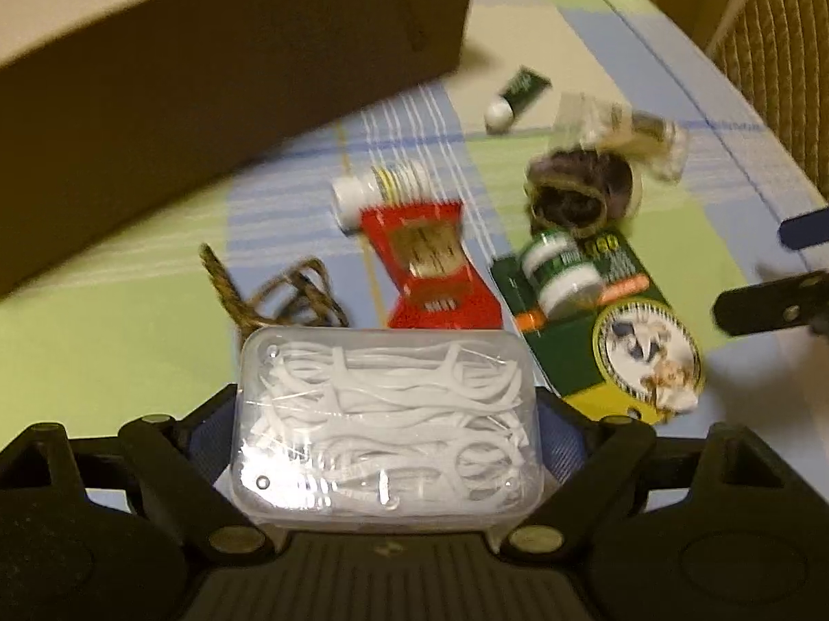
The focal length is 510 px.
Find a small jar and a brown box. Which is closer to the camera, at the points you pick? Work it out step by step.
Small jar: at (566, 283), depth ≈ 21.4 cm
Brown box: at (105, 66), depth ≈ 17.9 cm
Comparison: 17.9 < 21.4
Answer: brown box
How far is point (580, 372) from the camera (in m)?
0.216
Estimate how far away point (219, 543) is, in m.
0.059
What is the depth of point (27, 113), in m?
0.167
